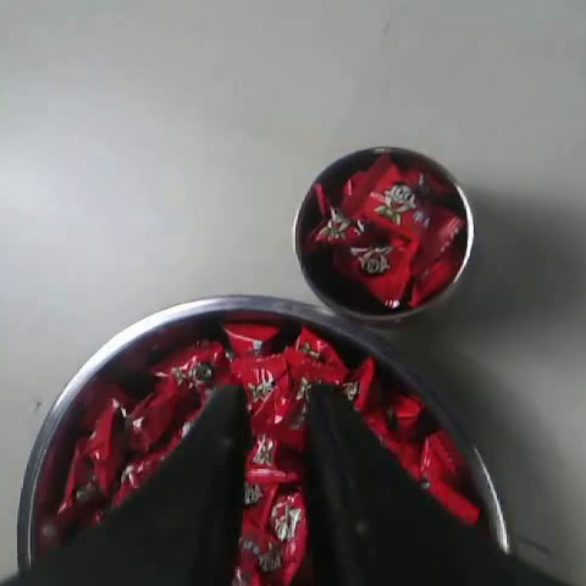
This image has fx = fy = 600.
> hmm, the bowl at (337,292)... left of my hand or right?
right
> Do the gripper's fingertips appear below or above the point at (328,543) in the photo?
above
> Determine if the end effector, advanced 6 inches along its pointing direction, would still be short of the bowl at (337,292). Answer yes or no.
no
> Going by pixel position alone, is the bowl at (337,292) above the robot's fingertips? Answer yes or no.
yes
